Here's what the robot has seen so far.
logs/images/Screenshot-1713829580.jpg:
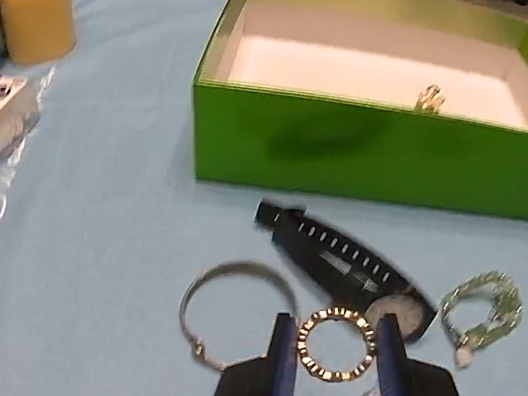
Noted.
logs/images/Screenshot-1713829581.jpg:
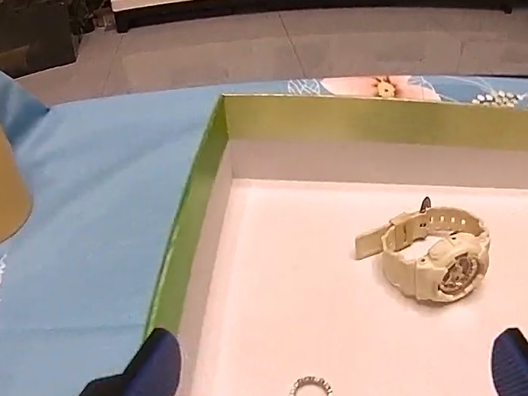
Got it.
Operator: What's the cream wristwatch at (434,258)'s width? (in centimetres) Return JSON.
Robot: {"result_cm": 6.6}
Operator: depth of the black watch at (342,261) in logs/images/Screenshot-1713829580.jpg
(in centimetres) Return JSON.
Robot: {"result_cm": 23.2}
